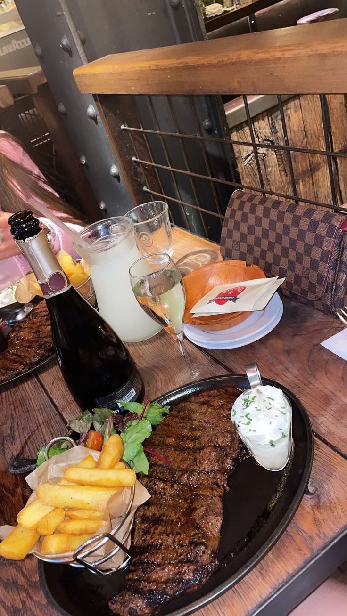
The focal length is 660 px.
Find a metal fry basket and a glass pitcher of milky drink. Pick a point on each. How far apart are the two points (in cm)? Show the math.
Metal fry basket: at (95, 539), depth ≈ 66.4 cm
Glass pitcher of milky drink: at (115, 276), depth ≈ 97.7 cm
Gap across the image ≈ 28.1 cm
Depth gap = 97.7 − 66.4 = 31.3 cm
Total distance = √(gap across the image² + depth gap²) = √(28.1² + 31.3²) = 42.1 cm
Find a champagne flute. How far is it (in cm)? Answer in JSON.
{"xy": [164, 303], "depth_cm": 87.6}
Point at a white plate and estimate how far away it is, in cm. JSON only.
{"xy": [240, 331], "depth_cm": 94.2}
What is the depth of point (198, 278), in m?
1.051
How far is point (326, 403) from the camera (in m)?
0.807
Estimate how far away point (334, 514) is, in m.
0.698
